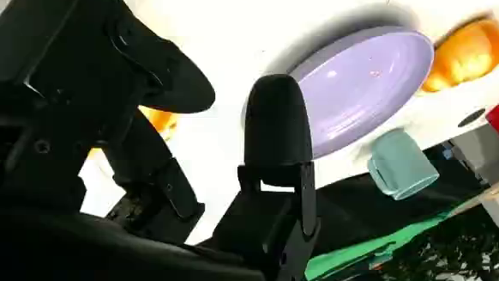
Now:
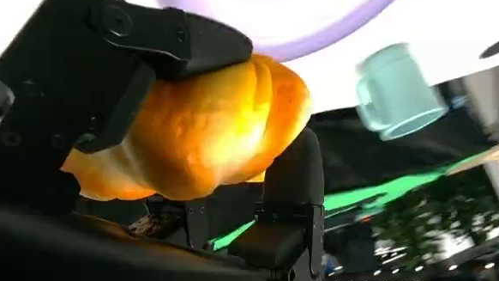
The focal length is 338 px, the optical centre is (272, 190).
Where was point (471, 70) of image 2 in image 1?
[455, 135]
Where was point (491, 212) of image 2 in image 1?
[496, 250]
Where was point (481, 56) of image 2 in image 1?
[459, 125]
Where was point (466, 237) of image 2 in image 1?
[476, 278]
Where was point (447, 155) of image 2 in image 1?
[446, 202]
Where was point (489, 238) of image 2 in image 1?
out of view
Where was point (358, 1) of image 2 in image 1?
[370, 112]
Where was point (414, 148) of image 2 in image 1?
[416, 198]
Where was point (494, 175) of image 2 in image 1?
[493, 213]
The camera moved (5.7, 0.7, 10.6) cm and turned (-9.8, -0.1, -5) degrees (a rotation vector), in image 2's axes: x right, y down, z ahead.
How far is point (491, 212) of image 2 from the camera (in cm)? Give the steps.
Match in image 1: (496, 250)
Lens distortion: small
Without the rotation = (496, 250) rotated by (9.8, 0.1, 5) degrees = (489, 211)
Parallax in x = 489 - 491 = -2 px, too small to triangulate
Estimated depth: about 303.7 cm
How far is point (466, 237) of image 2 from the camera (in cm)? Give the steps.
Match in image 1: (476, 278)
Lens distortion: small
Without the rotation = (476, 278) rotated by (9.8, 0.1, 5) degrees = (464, 235)
Parallax in x = 464 - 466 = -2 px, too small to triangulate
Estimated depth: about 317.9 cm
